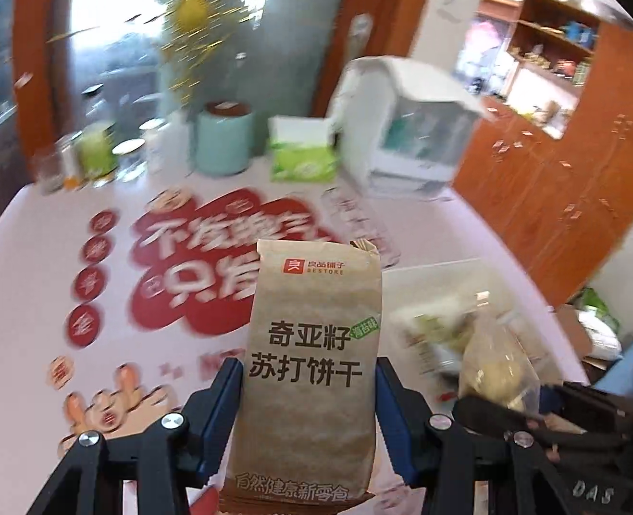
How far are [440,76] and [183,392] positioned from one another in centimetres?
65.7

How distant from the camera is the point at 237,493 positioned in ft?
0.280

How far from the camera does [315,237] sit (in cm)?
47.3

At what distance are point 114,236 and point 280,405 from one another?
16.26 inches

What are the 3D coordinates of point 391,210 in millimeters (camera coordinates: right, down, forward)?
(155, -99, 595)

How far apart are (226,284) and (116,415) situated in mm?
211

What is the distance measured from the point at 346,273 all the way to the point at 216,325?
0.771 feet

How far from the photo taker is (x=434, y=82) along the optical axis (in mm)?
454

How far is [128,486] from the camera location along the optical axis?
166 mm

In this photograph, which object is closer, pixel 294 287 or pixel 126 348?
pixel 294 287

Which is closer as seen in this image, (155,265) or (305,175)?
(155,265)

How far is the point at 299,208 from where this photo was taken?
0.522 metres

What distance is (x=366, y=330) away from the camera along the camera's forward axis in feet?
0.392

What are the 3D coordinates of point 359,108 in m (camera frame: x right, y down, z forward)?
(0.090, -0.305, 0.545)

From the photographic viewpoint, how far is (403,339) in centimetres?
35.8

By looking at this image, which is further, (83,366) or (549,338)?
(549,338)

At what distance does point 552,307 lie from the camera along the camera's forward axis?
142.7cm

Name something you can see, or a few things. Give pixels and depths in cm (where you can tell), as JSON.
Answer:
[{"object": "white covered rack", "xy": [410, 142], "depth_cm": 54.7}, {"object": "pink table mat", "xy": [16, 311]}, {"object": "green tissue box", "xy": [302, 154], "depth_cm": 55.5}, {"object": "teal canister", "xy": [225, 137], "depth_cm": 49.4}, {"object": "brown paper cracker packet", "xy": [311, 349], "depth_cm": 11.5}]
